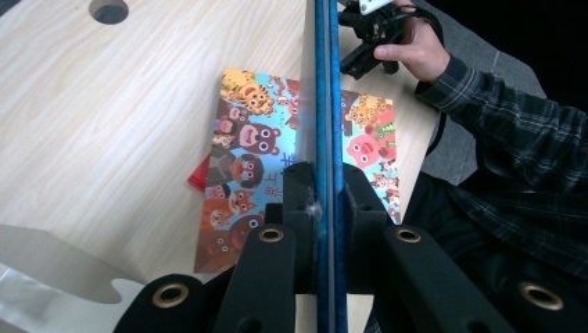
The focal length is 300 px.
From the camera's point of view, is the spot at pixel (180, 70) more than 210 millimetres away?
yes
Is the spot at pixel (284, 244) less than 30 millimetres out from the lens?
no
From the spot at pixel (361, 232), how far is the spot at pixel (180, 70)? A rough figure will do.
415 millimetres
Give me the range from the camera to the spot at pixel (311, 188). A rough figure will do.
93 millimetres
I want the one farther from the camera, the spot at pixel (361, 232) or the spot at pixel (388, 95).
the spot at pixel (388, 95)
